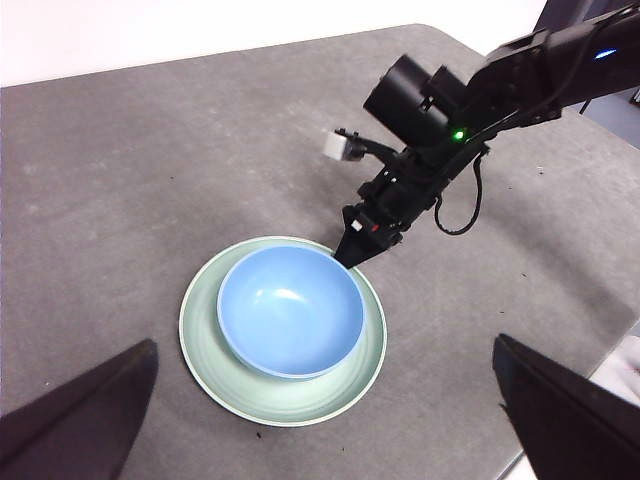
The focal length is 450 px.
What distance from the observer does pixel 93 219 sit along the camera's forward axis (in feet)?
1.719

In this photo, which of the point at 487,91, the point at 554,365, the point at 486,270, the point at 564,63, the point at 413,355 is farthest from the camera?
the point at 486,270

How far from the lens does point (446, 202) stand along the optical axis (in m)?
0.664

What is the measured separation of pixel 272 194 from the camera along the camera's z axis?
608 millimetres

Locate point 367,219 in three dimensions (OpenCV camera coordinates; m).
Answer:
(0.041, -0.022, 0.471)

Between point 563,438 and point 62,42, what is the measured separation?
31.56 inches

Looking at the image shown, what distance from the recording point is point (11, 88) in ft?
2.162

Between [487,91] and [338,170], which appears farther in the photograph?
[338,170]

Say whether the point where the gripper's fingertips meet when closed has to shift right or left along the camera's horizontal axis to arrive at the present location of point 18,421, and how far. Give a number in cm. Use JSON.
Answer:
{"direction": "left", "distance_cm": 5.7}

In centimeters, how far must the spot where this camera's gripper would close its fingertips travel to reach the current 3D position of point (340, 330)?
34.1

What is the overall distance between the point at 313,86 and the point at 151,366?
77.3cm

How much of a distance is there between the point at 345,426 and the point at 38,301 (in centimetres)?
31.7

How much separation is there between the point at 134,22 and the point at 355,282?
56.9cm

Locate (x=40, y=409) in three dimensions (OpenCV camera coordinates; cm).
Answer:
(-5.4, 3.2, 8.6)

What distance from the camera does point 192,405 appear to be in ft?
1.322

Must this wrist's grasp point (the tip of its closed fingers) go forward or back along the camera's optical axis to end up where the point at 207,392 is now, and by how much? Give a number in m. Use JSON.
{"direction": "forward", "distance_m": 0.277}

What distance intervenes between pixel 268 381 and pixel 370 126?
49.1 cm

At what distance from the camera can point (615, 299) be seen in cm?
59.0

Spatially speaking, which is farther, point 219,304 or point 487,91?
point 219,304

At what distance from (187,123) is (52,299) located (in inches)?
13.23

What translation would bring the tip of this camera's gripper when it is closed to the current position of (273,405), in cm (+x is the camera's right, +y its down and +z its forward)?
(-5.0, 11.9, 28.8)

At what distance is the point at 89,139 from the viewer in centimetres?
61.6

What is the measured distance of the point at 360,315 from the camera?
456 millimetres

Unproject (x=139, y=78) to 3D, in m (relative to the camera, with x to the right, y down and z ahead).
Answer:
(-0.304, -0.262, 0.738)

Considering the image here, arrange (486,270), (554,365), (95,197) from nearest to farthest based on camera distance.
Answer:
(554,365) → (95,197) → (486,270)

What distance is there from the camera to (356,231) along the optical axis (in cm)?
48.3

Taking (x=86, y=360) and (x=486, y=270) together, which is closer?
(x=86, y=360)
